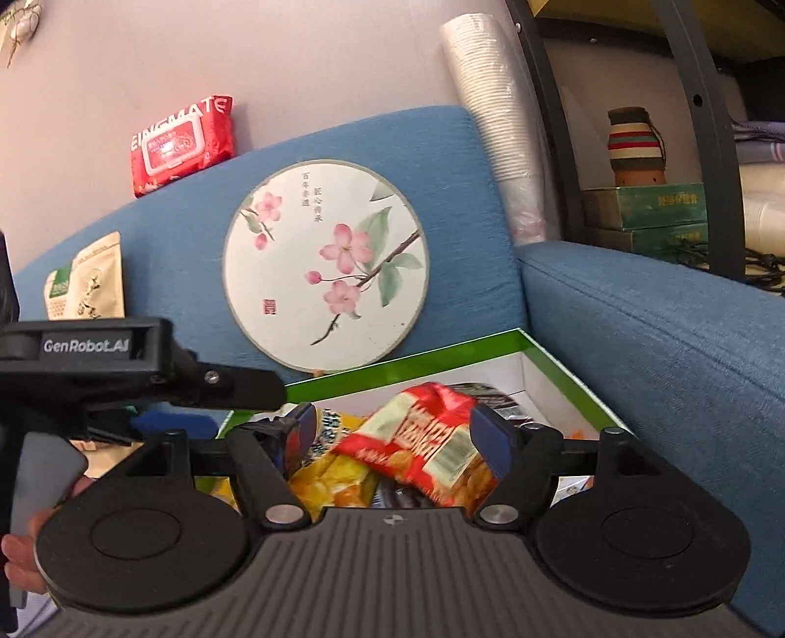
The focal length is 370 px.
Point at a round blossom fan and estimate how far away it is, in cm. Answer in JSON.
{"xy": [327, 268], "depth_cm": 32.7}
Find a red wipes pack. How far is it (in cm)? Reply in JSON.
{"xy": [182, 145], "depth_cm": 37.3}
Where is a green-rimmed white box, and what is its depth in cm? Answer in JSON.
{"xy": [554, 370], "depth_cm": 25.5}
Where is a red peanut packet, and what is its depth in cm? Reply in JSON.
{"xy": [425, 439], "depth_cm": 17.8}
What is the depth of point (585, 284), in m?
0.24
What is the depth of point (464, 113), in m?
0.36
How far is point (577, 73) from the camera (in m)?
0.38
